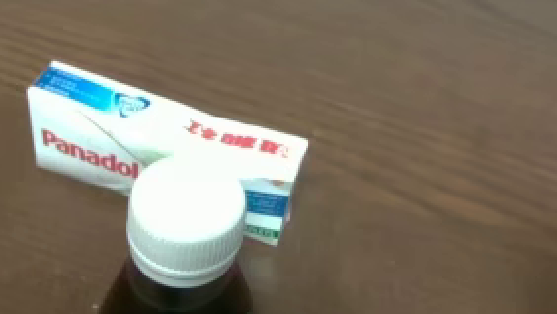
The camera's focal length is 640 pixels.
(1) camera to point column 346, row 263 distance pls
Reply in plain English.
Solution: Roughly 0.300 m.
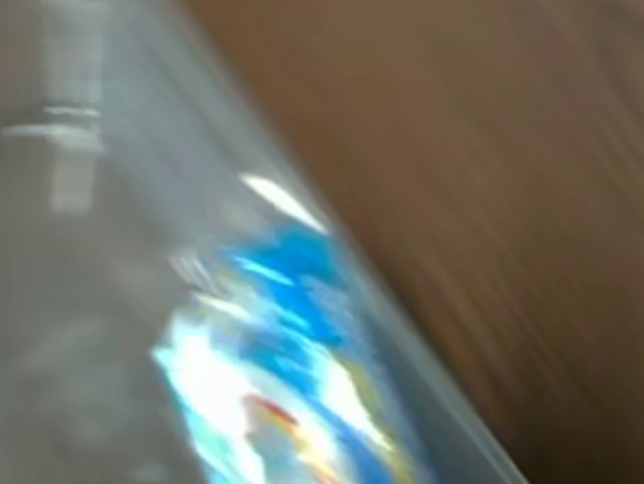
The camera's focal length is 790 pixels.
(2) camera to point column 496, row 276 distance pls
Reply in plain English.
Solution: Roughly 0.346 m.
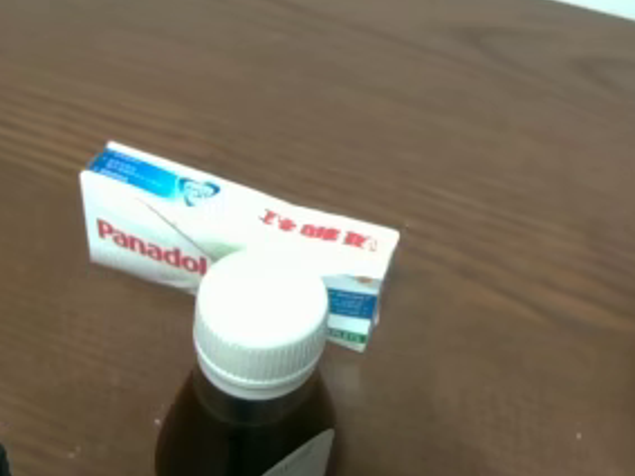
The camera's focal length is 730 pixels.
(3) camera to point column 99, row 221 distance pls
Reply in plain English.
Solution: Roughly 0.294 m.
